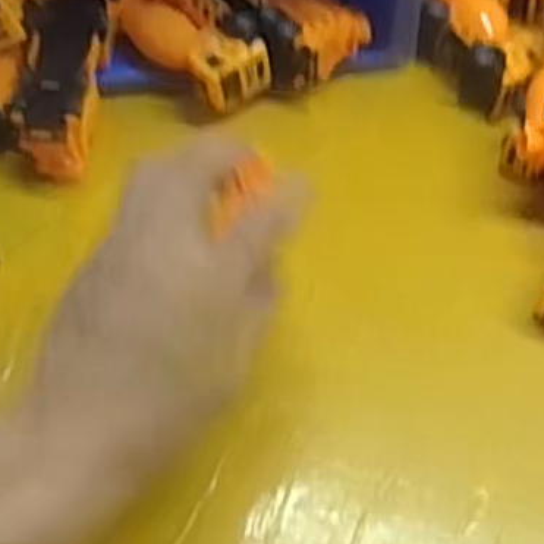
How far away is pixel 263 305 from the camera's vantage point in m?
0.423

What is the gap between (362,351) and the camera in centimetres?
52.0

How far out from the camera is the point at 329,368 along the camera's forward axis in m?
0.514

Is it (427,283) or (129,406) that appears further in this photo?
(427,283)

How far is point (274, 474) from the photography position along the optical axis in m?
0.478

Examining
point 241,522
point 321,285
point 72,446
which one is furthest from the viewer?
point 321,285

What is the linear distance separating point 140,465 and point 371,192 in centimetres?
25.3

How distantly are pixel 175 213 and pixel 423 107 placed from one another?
0.250 metres

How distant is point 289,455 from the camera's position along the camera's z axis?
48.4 cm

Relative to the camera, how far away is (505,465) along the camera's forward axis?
481mm

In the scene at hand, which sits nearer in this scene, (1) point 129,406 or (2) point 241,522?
(1) point 129,406

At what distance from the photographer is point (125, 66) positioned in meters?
0.616

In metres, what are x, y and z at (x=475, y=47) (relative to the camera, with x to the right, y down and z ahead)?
(0.120, -0.132, 0.584)

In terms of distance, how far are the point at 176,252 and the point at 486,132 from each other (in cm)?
26.4

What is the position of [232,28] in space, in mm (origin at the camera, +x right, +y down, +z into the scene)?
(-23, -141, 578)

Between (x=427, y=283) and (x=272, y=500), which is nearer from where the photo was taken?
(x=272, y=500)

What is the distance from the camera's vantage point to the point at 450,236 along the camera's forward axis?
55.6 cm

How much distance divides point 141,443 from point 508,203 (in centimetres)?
28.1

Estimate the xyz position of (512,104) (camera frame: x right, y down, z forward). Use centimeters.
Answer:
(14.0, -9.7, 57.9)

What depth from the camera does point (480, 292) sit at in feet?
1.761

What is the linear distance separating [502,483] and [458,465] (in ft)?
0.074

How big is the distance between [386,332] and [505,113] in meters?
0.155

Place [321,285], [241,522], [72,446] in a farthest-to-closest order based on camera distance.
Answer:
[321,285] > [241,522] > [72,446]
